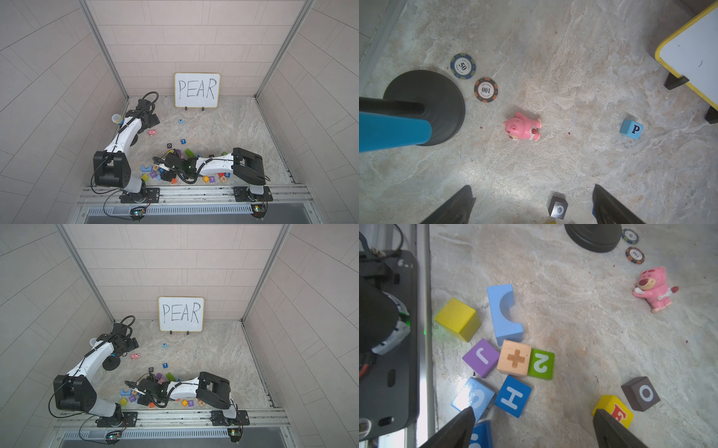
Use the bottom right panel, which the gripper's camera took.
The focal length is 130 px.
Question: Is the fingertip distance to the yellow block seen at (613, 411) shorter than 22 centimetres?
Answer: yes

